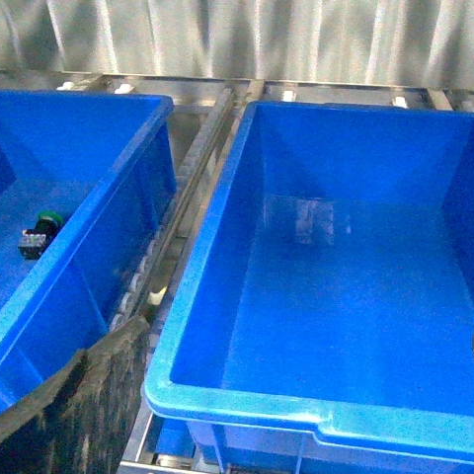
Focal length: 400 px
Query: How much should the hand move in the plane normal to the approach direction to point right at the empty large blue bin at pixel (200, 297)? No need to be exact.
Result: Move 0.07 metres to the left and 0.14 metres down.
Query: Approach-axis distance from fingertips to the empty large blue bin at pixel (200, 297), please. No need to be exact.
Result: 0.20 metres more.
